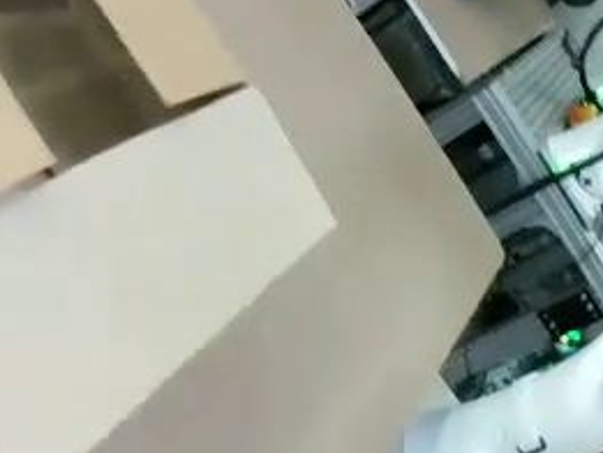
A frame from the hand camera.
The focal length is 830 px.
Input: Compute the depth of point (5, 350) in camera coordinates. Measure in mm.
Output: 375 millimeters.
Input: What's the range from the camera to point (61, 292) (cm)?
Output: 42 centimeters.
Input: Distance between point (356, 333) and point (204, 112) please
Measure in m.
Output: 0.32 meters.
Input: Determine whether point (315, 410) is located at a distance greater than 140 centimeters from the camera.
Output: No.
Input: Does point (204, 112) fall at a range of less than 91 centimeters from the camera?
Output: Yes.
